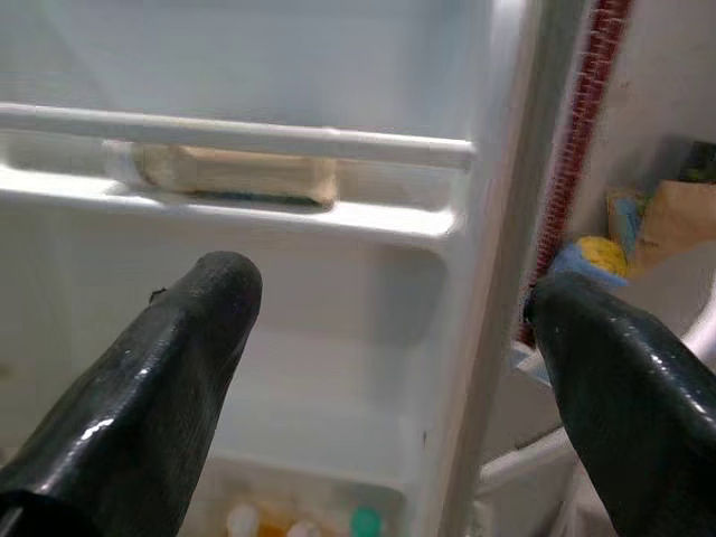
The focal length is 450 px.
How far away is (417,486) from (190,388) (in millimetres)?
296

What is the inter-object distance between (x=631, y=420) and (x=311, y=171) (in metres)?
0.190

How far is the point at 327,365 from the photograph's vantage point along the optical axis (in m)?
0.348

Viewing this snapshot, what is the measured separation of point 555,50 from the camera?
0.616 ft

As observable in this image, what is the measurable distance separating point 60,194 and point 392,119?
200 millimetres

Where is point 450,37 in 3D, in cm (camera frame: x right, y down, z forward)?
(4.9, -12.1, 24.0)

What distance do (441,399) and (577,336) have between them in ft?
0.727

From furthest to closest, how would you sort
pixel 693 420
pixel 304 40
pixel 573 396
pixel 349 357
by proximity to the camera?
pixel 349 357 > pixel 304 40 > pixel 573 396 > pixel 693 420

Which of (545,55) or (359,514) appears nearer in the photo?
(545,55)

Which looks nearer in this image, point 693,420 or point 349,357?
point 693,420

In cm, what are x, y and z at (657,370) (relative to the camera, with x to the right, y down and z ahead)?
(4.4, 1.5, 6.5)

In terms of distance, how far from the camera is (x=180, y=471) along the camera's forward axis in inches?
2.64

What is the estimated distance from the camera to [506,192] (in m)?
0.212

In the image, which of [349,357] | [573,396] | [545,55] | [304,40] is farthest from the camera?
[349,357]

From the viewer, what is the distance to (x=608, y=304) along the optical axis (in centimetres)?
8.2

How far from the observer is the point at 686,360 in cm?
6.6

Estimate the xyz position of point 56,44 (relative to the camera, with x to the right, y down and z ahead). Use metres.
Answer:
(-0.187, -0.136, 0.280)

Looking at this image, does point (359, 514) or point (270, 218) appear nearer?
point (270, 218)

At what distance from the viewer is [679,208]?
1.028 metres

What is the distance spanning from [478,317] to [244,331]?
0.607 feet

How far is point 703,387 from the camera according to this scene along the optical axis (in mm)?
62

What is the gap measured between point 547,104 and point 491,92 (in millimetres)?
24

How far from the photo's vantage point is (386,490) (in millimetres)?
374
